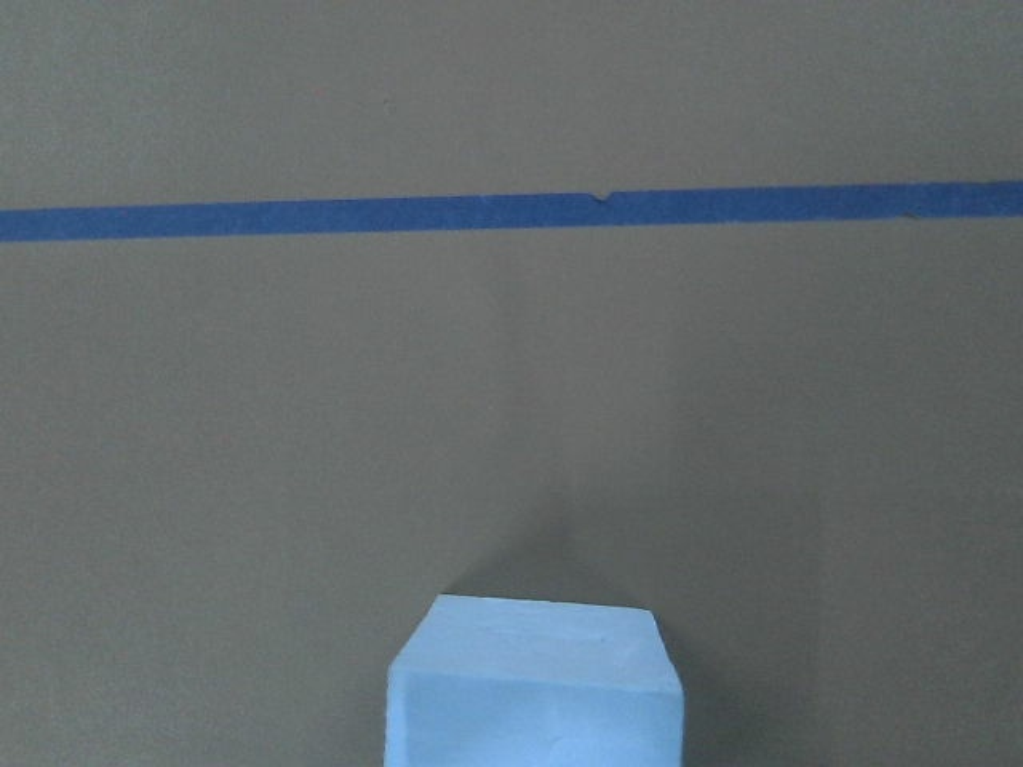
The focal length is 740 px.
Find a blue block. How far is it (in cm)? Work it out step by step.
Location: (499, 683)
Opposite edges: (389, 680), (678, 680)
Span in the image = 678 - 389 = 289 px
Actual span ≈ 6.0 cm
Depth = focal length · actual span / span in the image = 740 · 6.0 / 289 = 15.4 cm
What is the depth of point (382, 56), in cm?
22.3
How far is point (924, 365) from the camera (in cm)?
21.0
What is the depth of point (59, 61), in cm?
23.1
